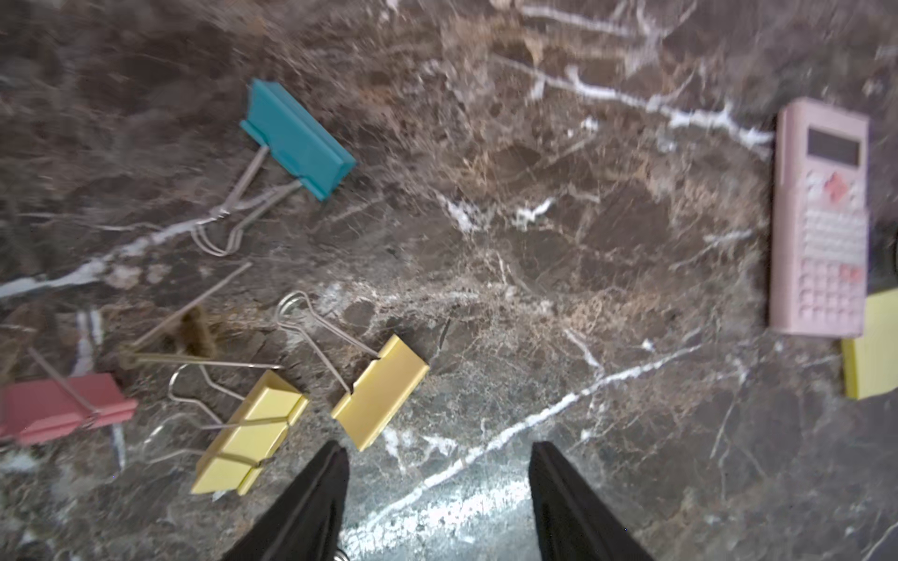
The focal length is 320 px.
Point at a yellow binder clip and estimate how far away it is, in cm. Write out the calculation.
Position in the image: (369, 404)
Edge pixels: (280, 301), (397, 410)
Size in pixels = sqrt((397 - 280)^2 + (410 - 301)^2) = 160 px
Physical size: about 8.0 cm
Depth = focal length * physical size / size in pixels = 320 * 8.0 / 160 = 16.0 cm
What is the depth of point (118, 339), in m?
0.148
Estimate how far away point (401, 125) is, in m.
0.180
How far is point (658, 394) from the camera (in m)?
0.217
